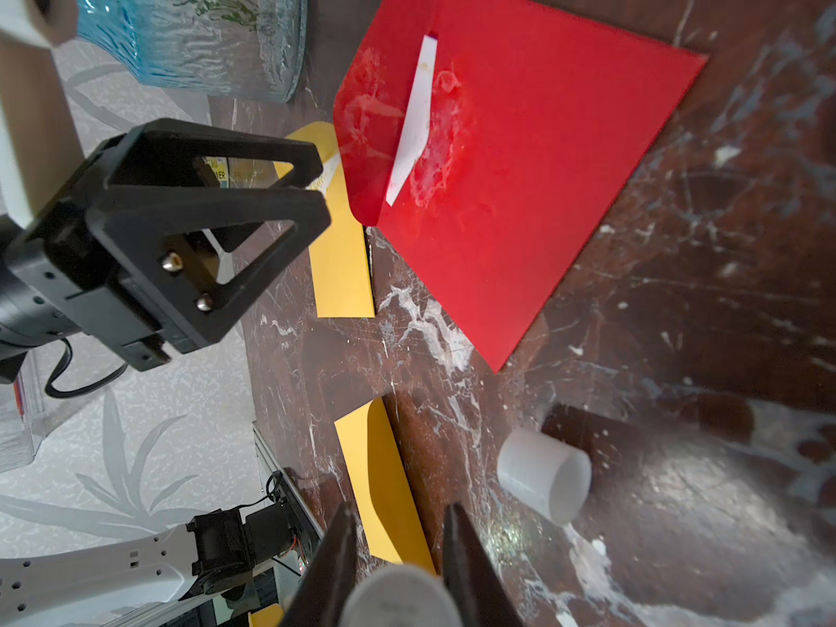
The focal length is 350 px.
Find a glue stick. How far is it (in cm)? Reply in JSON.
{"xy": [399, 596], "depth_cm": 6.4}
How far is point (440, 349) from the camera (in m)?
0.185
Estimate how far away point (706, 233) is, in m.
0.088
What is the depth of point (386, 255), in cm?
21.7
